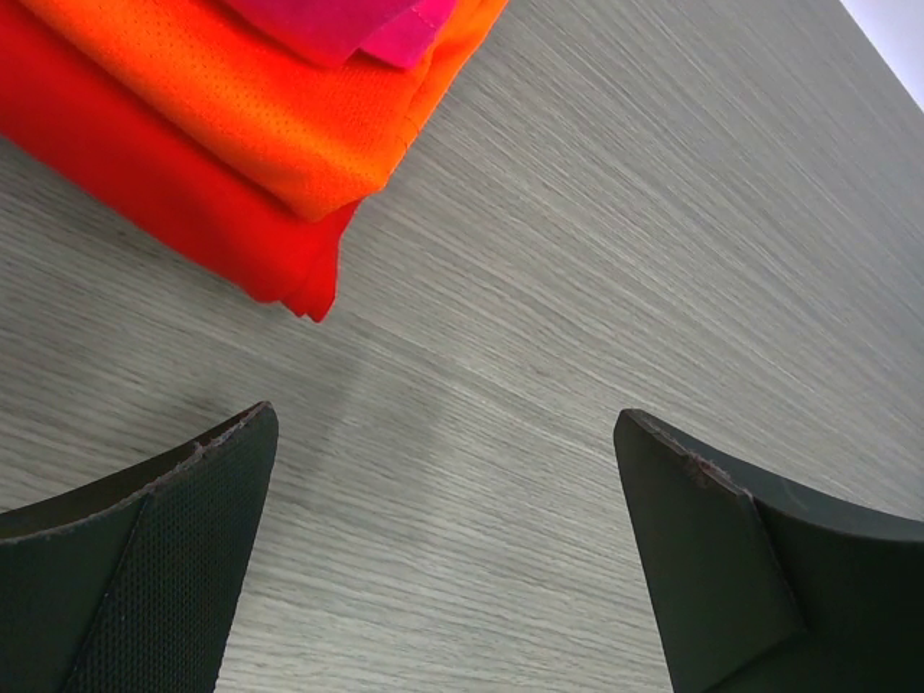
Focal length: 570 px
If I wanted my jaws lined up with the red cloth at [68, 114], how far would I slide sideways? Give it in cm. Left 7.3 centimeters.
How far must I translate sideways so my jaws align with the orange t-shirt at [319, 136]? Give it in cm. Left 2.6 centimeters.
Compute the distance along the gripper's forward axis from the finger tips to the orange t-shirt at [319, 136]. Give it in cm. 2.5 centimeters.
How far does the hand have to reach forward to get level with the red cloth at [68, 114]? Give it in cm. 2.3 centimeters.
